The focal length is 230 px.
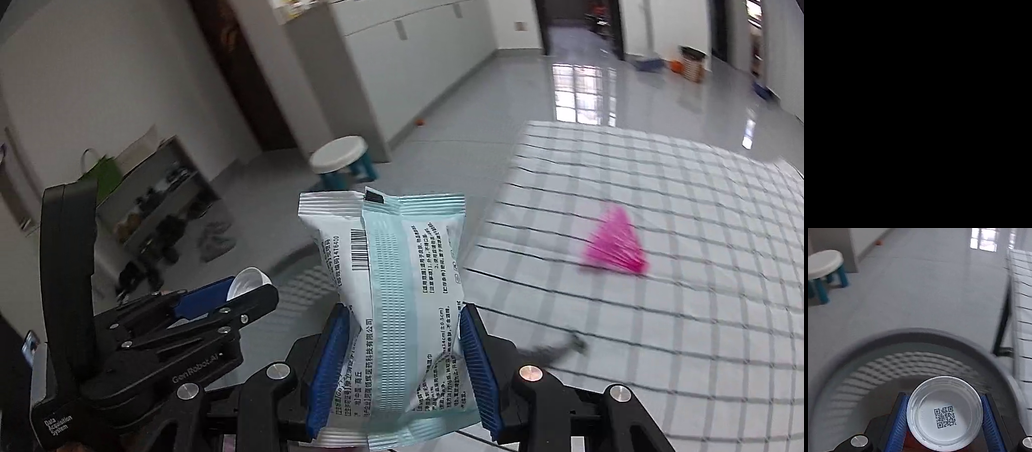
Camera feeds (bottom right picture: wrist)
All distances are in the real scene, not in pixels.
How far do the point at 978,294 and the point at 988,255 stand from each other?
18.94 inches

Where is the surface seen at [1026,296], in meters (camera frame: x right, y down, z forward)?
(0.199, -0.083, 0.388)

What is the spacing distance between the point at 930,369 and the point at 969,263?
1170 millimetres

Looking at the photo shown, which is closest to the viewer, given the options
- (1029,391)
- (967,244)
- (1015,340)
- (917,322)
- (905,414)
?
(905,414)

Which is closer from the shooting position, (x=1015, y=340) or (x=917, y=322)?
(x=1015, y=340)

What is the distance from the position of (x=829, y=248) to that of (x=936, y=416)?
1.41 metres

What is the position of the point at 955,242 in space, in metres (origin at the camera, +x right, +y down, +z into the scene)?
(0.253, -0.736, 1.586)

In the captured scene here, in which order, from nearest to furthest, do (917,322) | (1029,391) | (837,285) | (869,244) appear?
(1029,391)
(917,322)
(837,285)
(869,244)

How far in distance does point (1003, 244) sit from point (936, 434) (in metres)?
1.78

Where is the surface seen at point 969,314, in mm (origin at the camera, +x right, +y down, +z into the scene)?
(227, -120, 1037)

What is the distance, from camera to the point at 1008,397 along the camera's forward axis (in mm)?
242

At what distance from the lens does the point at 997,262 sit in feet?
4.50

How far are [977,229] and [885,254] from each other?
0.90 meters

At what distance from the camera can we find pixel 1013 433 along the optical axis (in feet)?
0.27

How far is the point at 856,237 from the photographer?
1.24m

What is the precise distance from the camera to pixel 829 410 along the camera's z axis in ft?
0.92

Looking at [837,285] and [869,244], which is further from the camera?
[869,244]

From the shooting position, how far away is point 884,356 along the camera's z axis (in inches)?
12.89

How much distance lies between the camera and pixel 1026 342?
1.026ft

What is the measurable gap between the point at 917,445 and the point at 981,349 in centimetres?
23.4

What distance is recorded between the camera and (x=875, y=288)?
3.952 feet

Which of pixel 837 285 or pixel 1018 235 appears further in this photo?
pixel 1018 235

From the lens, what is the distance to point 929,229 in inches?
70.53
